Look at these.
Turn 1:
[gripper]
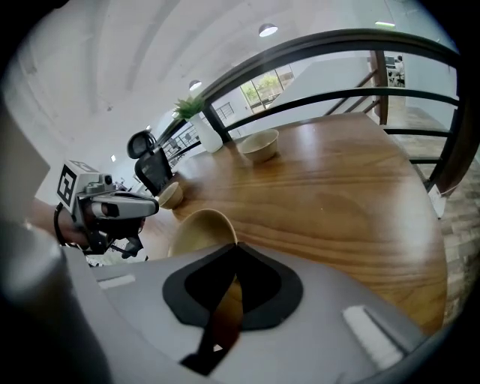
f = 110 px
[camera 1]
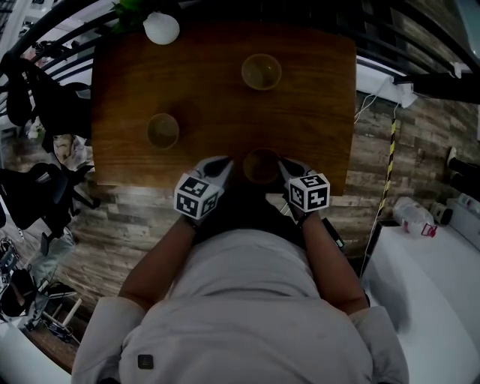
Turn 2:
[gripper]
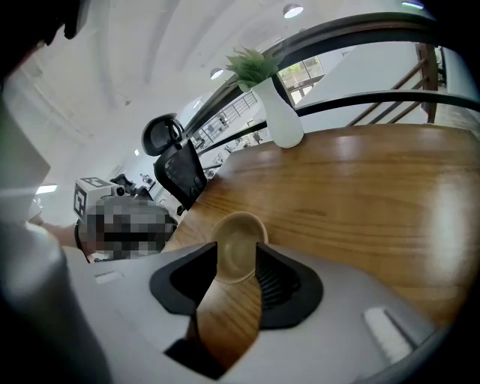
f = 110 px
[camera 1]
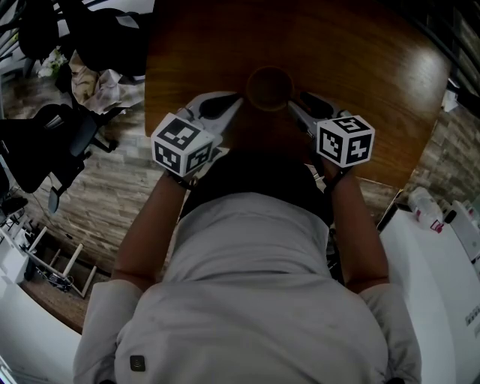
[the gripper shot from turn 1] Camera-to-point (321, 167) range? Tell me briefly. The depth is 195 mm.
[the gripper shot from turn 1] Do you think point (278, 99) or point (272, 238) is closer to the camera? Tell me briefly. Point (272, 238) is in front.
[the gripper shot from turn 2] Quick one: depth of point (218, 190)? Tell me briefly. That's 432 mm.
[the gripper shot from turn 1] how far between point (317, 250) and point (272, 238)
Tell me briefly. Just about 65 mm.
